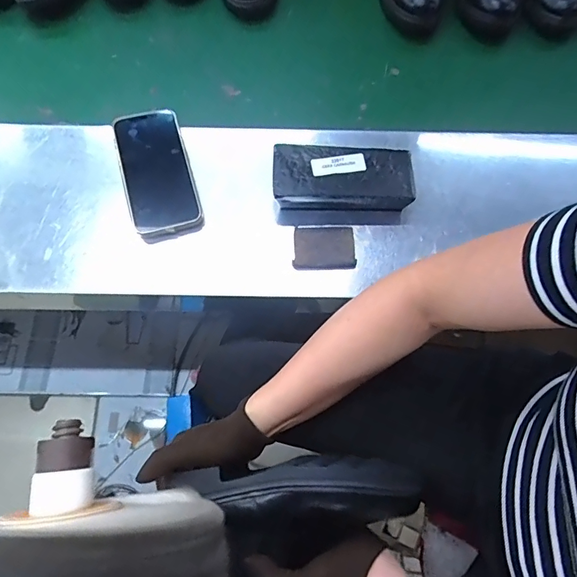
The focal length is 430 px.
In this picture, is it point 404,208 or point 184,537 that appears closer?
point 184,537

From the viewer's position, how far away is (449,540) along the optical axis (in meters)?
0.514

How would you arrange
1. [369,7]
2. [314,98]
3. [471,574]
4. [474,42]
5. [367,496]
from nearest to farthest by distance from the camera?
[367,496] → [471,574] → [314,98] → [474,42] → [369,7]

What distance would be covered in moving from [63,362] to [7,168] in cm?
80.6

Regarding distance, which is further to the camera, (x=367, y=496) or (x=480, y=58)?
(x=480, y=58)

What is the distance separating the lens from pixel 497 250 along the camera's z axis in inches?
12.89

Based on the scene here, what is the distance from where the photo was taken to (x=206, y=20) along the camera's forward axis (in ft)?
2.033

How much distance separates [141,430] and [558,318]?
3.539 ft

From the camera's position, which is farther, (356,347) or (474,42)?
(474,42)

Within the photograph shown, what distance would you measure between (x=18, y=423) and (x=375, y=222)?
109.5cm

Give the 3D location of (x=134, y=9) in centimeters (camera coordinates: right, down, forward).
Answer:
(-23.7, -42.9, 65.3)

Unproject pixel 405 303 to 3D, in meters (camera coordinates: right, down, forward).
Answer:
(0.105, 0.014, 0.383)

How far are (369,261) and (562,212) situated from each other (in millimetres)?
232

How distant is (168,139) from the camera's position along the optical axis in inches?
20.27

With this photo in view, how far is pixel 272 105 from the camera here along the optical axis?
60.6 cm

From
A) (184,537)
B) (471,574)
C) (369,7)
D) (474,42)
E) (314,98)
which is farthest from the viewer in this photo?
(369,7)

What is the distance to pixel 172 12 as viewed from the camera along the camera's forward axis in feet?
2.106

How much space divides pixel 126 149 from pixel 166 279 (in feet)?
0.540

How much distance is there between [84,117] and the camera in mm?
591

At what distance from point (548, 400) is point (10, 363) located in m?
1.274

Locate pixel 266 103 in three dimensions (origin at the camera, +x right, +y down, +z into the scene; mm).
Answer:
(-31, -262, 604)

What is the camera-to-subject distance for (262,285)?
0.505 meters

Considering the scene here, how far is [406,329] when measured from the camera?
0.395 m
